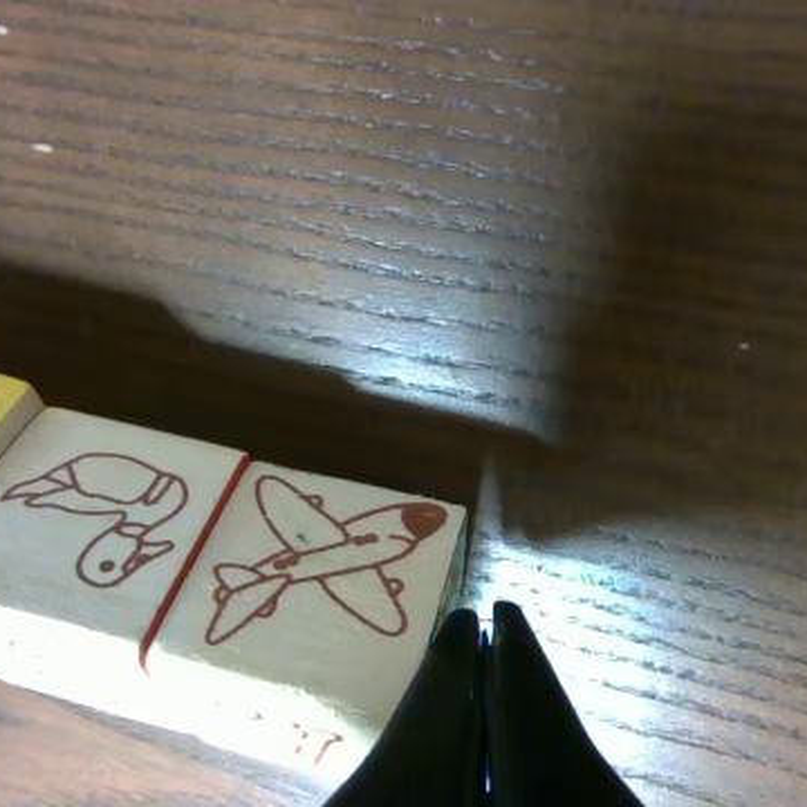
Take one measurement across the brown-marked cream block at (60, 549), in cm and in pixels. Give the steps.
Actual span ≈ 3.5 cm
Opposite edges: (6, 678), (114, 422)
Span in the image = √((114 − 6)² + (678 − 422)²) = 278 px
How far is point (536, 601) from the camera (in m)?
0.112
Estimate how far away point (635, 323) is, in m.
0.098
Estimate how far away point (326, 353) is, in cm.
10.9
